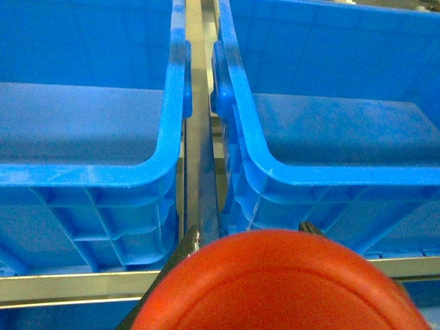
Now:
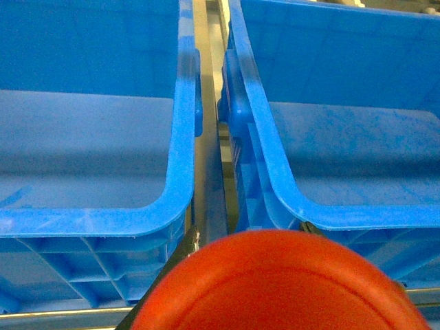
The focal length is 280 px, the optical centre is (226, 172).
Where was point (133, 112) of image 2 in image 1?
[131, 102]
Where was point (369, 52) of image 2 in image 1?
[351, 45]
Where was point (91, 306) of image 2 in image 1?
[93, 271]
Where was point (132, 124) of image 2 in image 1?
[129, 113]
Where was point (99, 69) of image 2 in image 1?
[98, 62]
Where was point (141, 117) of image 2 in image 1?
[138, 108]
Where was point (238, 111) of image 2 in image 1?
[224, 93]
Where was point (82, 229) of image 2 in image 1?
[86, 181]
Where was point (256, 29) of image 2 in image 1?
[244, 23]
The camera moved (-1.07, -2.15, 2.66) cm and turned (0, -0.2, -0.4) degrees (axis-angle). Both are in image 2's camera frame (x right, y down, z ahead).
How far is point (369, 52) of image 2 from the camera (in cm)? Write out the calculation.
Match in image 1: (351, 45)
Lens distortion: small
Corrected for the turn = (351, 45) rotated by (0, 0.2, 0.4) degrees = (353, 46)
Parallax in x = 353 − 369 = -16 px
Pixels from centre = 353 − 226 = 127 px
Depth = (focal length × move right − pixels from centre × move ahead) / parallax = (280 × (-1.07) − 127 × 2.66) / (-16) = (-299.6 − 337.82) / (-16) = -637.42 / (-16) = 39.8 cm
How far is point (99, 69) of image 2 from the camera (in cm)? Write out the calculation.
Match in image 1: (98, 62)
Lens distortion: small
Corrected for the turn = (98, 62) rotated by (0, 0.2, 0.4) degrees = (100, 61)
Parallax in y = 61 − 69 = -8 px, too small to triangulate
Depth ≈ 38.7 cm
